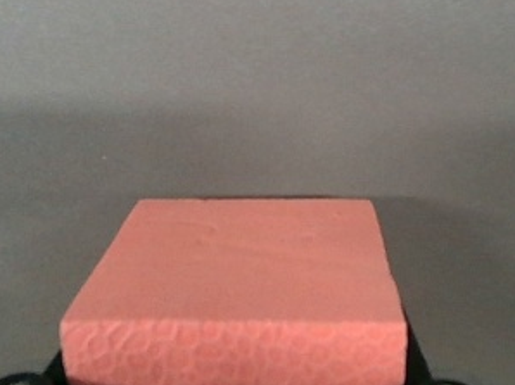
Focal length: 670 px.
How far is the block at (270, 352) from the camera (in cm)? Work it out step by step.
Real span ≈ 5.8 cm
Opposite edges: (64, 352), (405, 352)
Span in the image = 405 − 64 = 341 px
Distance = focal length × real span ÷ span in the image = 670 × 5.8 ÷ 341 = 11.4 cm
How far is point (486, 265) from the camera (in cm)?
19.8
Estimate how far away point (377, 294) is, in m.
0.121
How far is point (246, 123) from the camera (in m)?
0.192
